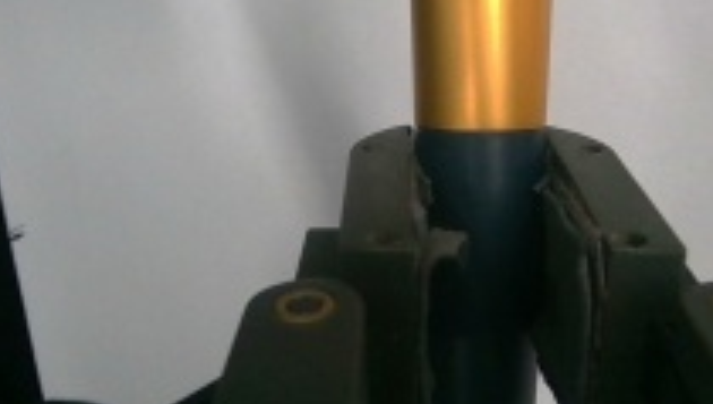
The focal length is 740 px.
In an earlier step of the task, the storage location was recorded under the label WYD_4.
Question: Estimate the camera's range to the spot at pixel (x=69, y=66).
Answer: The camera is separated from the spot at pixel (x=69, y=66) by 19.5 centimeters.

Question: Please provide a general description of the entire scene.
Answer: A dark mechanical gripper is positioned around an upright cylindrical object with a shiny gold upper section and a dark lower section. The background is a plain, pale grey surface with soft shading, and a dark shape is visible at the left edge.

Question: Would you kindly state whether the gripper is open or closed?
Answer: The gripper's jaws appear to be closed around an object, although they are not fully shut against each other.

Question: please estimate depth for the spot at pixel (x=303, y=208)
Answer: In camera coordinates, the spot at pixel (x=303, y=208) has a depth of 17.8 centimeters.

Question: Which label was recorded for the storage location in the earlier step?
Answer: The label recorded for the storage location was WYD_4.

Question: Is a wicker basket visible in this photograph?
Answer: No, there is no wicker basket visible in this photograph.

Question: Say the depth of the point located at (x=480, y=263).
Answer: The z-distance from the camera to the point located at (x=480, y=263) is 9.2 centimeters.

